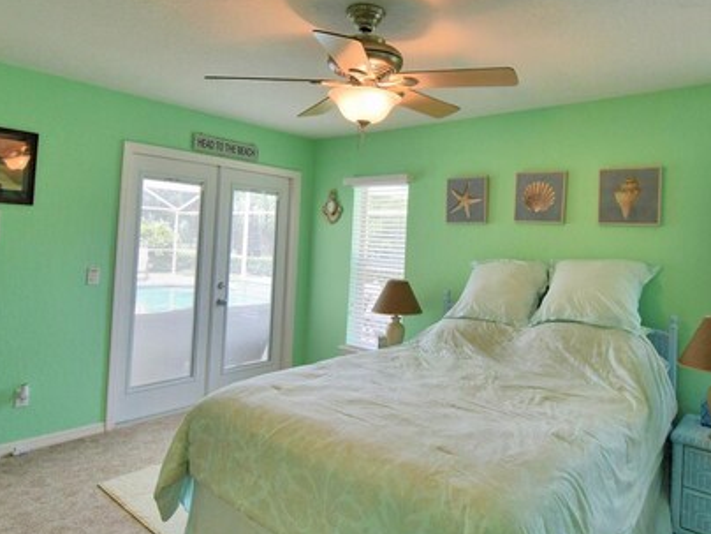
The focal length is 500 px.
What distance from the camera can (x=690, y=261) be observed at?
280 cm

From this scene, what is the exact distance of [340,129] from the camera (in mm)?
4516

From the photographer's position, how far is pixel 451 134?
3.95 m

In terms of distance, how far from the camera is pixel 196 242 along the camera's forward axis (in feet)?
14.0

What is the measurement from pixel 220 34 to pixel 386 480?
2165 mm

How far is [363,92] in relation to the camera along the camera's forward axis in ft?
6.57

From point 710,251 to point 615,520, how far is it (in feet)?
5.88

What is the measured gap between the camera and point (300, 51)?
104 inches

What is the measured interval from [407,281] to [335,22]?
2.34 metres

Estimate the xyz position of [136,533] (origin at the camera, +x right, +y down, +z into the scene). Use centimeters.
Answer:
(-103, 125, 263)

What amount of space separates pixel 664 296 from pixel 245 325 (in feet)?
11.1

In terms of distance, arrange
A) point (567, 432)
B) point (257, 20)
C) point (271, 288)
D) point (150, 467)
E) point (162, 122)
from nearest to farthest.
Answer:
point (567, 432), point (257, 20), point (150, 467), point (162, 122), point (271, 288)

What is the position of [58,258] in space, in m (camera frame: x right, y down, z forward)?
(-1.95, -0.08, 3.56)

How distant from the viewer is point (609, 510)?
1.72 m

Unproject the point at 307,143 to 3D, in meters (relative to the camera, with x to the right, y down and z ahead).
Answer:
(-0.46, -1.23, 4.97)

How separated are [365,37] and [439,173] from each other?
7.24 feet

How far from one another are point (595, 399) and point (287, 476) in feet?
4.44

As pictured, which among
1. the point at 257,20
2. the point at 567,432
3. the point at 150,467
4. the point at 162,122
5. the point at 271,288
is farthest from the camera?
the point at 271,288

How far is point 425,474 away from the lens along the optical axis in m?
1.52

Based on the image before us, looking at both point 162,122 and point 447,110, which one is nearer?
point 447,110

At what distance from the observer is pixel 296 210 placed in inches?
194

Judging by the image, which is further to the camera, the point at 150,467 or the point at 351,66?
the point at 150,467

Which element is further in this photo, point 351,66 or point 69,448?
point 69,448
